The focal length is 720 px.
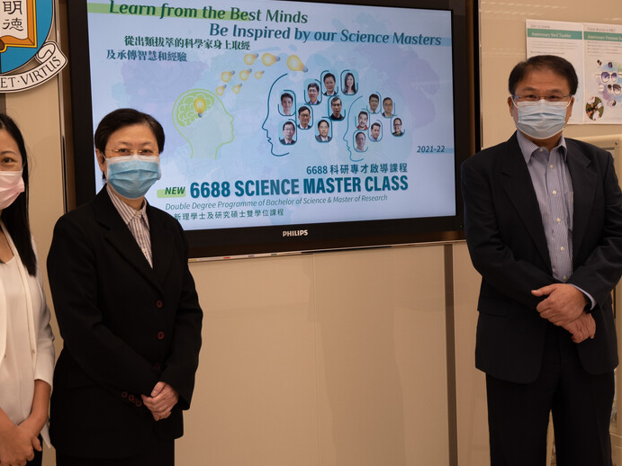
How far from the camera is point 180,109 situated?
258 cm

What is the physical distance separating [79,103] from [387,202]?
127 centimetres

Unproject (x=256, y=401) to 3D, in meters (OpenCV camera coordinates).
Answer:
(-0.21, 0.65, 2.77)

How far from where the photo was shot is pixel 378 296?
2.98 metres

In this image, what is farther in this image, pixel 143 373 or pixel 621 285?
pixel 621 285

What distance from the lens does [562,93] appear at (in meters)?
2.38

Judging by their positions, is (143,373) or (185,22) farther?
(185,22)

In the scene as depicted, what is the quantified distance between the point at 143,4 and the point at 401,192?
49.6 inches

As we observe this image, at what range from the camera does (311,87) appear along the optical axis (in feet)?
9.19

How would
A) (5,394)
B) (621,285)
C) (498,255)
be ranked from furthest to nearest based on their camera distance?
(621,285)
(498,255)
(5,394)

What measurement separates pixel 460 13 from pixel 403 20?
0.29 metres

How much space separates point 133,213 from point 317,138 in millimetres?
1036

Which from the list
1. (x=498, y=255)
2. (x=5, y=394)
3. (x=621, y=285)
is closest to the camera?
(x=5, y=394)

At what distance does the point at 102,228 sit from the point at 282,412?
49.3 inches

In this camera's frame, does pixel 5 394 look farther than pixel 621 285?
No

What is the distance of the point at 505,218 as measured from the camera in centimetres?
236

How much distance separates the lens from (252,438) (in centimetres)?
277

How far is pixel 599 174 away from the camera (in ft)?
7.94

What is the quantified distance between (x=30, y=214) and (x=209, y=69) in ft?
2.70

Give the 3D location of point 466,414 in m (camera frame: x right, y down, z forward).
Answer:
(0.68, 0.79, 3.16)

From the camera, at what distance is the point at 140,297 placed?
1.89 metres

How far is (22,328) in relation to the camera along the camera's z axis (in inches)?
72.1

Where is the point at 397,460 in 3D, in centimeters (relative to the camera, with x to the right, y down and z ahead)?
(36, 95, 304)
